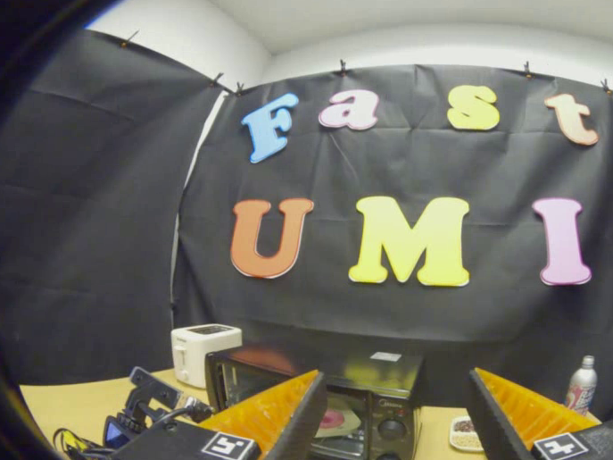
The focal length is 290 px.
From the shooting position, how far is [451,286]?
2.272 feet

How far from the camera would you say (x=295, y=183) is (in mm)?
1001

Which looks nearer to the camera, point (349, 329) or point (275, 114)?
point (349, 329)

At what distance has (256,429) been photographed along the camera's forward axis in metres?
0.083

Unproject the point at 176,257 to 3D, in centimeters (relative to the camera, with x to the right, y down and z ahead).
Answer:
(-56.6, 11.0, 113.2)

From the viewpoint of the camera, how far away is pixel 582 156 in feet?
1.885

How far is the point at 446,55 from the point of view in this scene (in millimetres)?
967

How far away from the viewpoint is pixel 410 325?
0.711 m

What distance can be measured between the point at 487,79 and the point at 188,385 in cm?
152.7

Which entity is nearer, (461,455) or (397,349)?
(461,455)

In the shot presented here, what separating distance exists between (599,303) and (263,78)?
193.3 cm

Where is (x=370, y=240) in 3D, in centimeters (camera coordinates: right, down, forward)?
(18.9, 3.5, 82.9)

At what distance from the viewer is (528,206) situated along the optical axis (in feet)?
2.109

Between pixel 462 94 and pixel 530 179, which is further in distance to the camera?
pixel 462 94

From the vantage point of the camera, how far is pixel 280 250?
95.1cm

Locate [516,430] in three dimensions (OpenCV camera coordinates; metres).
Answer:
(0.066, 0.078, 0.054)

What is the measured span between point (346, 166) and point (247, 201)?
0.384m

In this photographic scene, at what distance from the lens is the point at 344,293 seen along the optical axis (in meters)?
0.821

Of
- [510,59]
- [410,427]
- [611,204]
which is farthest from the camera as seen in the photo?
[510,59]

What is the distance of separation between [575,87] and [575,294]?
949 millimetres

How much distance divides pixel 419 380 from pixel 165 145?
135.9 centimetres

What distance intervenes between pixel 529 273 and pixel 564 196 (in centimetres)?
30.7

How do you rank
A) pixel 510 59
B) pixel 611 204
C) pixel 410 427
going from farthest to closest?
1. pixel 510 59
2. pixel 611 204
3. pixel 410 427
